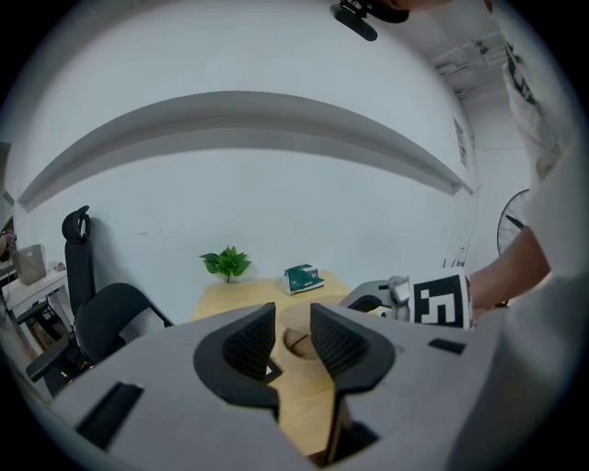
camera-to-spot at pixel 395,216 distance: 81 centimetres
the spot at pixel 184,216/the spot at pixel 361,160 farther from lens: the spot at pixel 361,160
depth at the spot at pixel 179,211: 49 centimetres
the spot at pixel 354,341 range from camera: 6 centimetres
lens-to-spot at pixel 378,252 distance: 82 centimetres
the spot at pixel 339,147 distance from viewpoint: 62 centimetres
